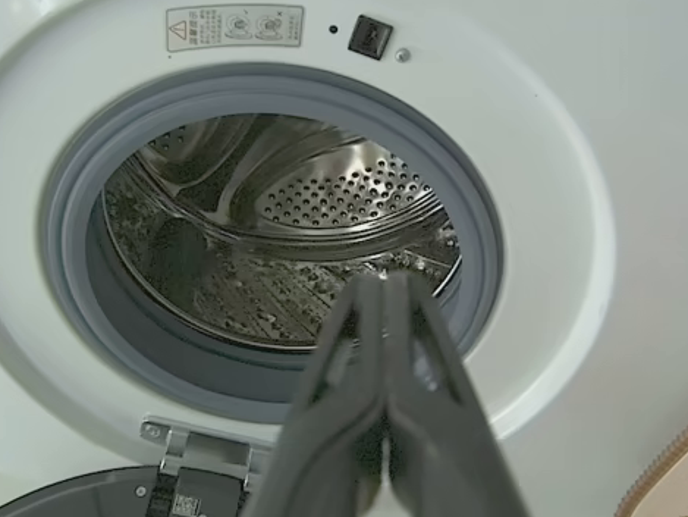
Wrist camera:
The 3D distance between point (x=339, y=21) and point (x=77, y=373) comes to 384 mm.
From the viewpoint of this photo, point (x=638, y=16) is 397 mm away.
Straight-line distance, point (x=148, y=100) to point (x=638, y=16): 294 mm.
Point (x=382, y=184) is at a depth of 928 mm.
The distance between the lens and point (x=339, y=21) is 424 mm.
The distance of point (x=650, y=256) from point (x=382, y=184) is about 467 mm.
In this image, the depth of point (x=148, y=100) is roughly 457 mm.
